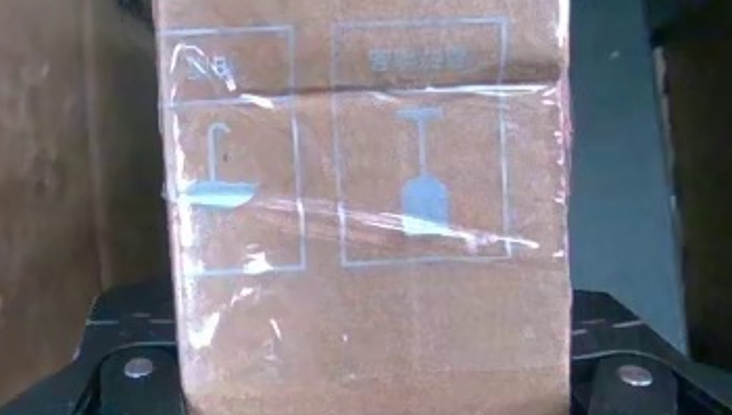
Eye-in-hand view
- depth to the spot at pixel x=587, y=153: 43.1 centimeters
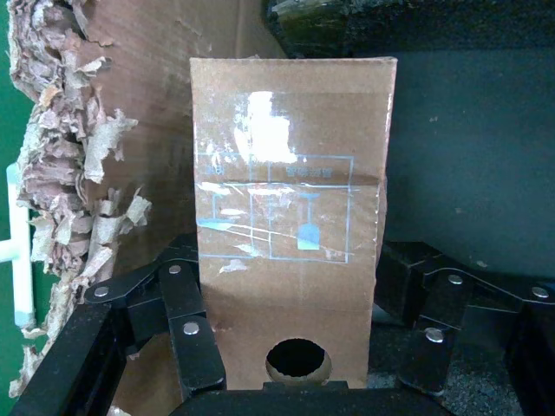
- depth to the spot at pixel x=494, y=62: 28.7 centimeters
